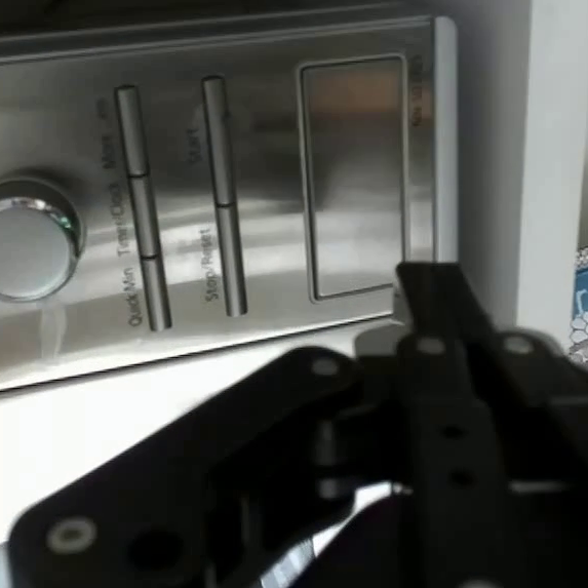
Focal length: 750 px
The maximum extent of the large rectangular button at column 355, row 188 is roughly 2.6 inches.
